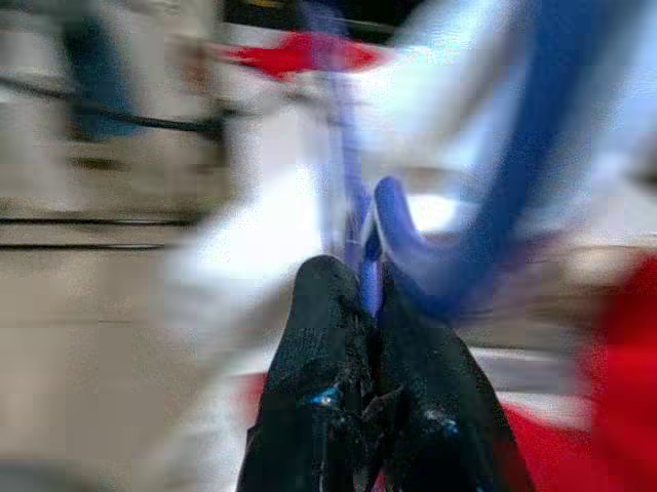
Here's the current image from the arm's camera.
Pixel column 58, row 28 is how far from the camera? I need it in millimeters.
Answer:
878 mm
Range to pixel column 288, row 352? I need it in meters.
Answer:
0.064 m
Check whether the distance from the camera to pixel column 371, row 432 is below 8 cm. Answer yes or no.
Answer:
yes
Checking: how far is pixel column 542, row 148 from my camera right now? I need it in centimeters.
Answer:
6.5 cm
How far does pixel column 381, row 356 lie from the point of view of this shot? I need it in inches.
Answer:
2.7 in
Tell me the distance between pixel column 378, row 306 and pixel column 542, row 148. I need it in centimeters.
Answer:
3.9 cm
